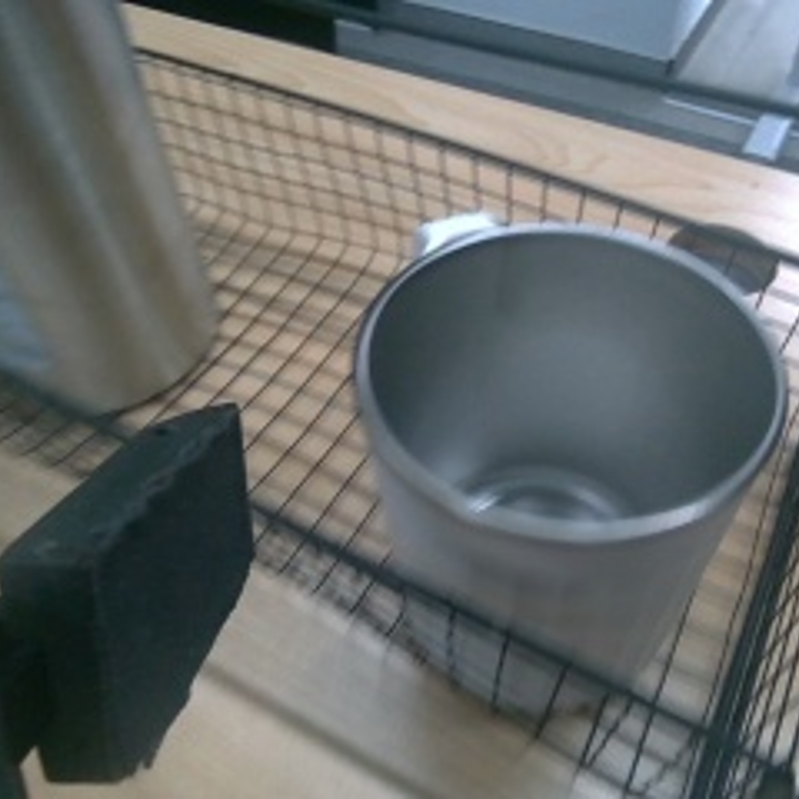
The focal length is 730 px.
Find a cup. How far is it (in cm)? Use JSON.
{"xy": [574, 394], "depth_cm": 21.8}
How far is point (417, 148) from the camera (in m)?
0.382
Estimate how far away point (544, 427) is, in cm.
22.9
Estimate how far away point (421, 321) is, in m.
0.180
